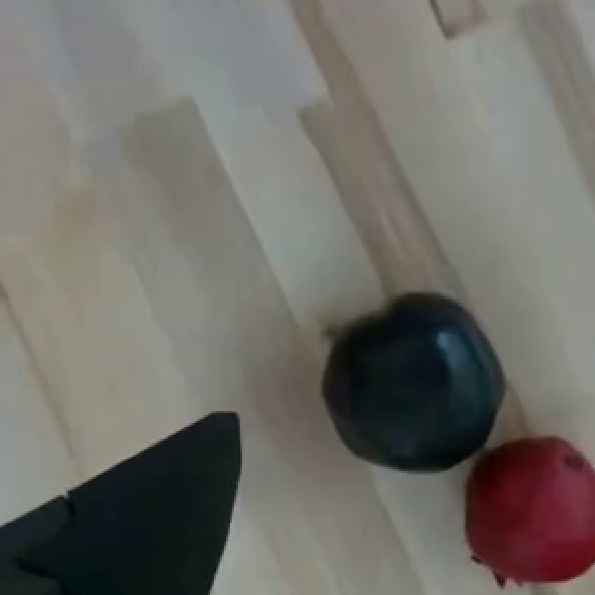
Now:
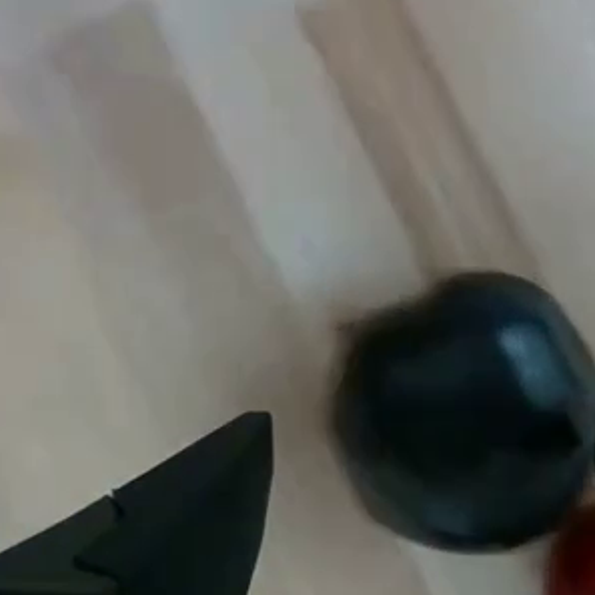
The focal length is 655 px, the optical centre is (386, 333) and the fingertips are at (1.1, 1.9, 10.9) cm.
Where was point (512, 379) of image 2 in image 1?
[441, 362]
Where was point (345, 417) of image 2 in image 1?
[330, 389]
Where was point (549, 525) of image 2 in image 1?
[466, 455]
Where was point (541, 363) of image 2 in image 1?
[460, 352]
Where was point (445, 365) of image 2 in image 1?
[397, 354]
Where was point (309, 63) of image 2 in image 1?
[307, 150]
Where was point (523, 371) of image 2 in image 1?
[449, 357]
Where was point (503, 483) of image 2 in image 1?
[436, 430]
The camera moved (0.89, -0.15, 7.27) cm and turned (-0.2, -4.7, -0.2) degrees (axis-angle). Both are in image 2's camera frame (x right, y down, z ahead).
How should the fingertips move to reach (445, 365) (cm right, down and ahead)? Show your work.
Match in image 1: (397, 354)
Lens distortion: small, but the point shifts too little to triangulate reliably
Estimated depth: about 11.7 cm
Right of the camera = (x - centre x) * depth / focal length = (445 - 386) * 11.7 / 655 = 1.1 cm
Down from the camera = (y - centre y) * depth / focal length = (365 - 333) * 11.7 / 655 = 0.6 cm
From the fingertips = (right, down, depth) - fingertips = (1.1, 0.6, 11.7) - (1.1, 1.9, 10.9) = (0.0, -1.3, 0.8) cm
Is that point where the fingertips would close? maybe
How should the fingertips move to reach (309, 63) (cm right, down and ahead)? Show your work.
Match in image 1: (307, 150)
Lens distortion: small
Corrected for the turn = (307, 150) rotated by (0.2, 4.7, 0.2) degrees = (362, 149)
Parallax in y = 149 - 63 = 86 px
Pixels from centre = 149 - 333 = -184 px
Depth = (focal length * move down - pixels from centre * move ahead) / parallax = (655 * (-0.15) - (-184) * 7.27) / 86 = (-98.25 - (-1337.68)) / 86 = 1239.43 / 86 = 14.4 cm
Right of the camera = (x - centre x) * depth / focal length = (309 - 386) * 14.4 / 655 = -1.7 cm
Down from the camera = (y - centre y) * depth / focal length = (63 - 333) * 14.4 / 655 = -5.9 cm
From the fingertips = (right, down, depth) - fingertips = (-1.7, -5.9, 14.4) - (1.1, 1.9, 10.9) = (-2.8, -7.8, 3.5) cm
Is that point where the fingertips would close? no
